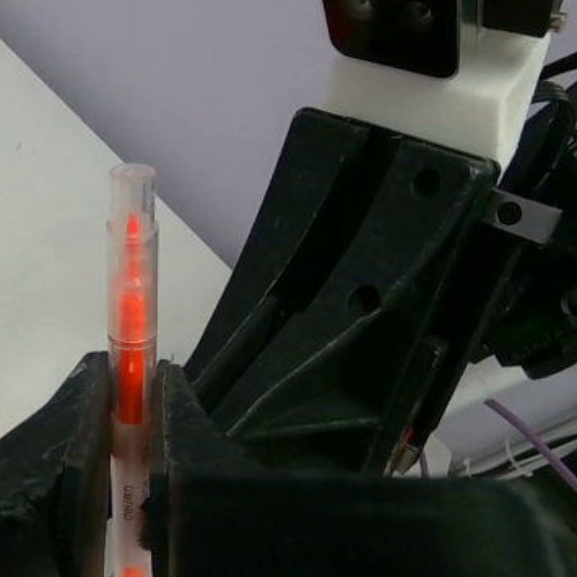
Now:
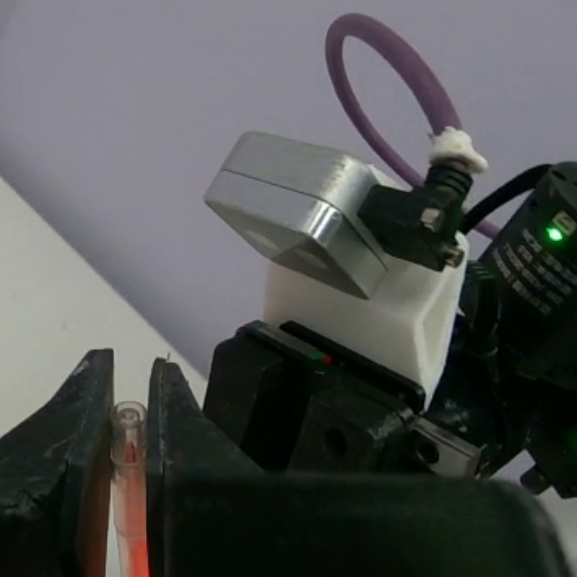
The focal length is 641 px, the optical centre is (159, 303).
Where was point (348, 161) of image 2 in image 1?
moved
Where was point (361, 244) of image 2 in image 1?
moved
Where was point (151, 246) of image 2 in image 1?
[112, 72]
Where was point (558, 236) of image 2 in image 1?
moved
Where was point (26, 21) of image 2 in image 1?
out of view
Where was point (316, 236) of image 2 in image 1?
moved
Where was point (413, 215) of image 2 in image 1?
moved
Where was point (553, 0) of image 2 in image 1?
out of view
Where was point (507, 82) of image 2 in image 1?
out of view
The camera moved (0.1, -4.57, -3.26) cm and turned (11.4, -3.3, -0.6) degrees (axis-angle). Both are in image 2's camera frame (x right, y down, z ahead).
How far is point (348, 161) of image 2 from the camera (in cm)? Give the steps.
In image 1: it moved, so can't triangulate
Depth by eye ≈ 14.7 cm
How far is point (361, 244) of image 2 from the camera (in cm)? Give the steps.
In image 1: it moved, so can't triangulate
Depth by eye ≈ 15.4 cm
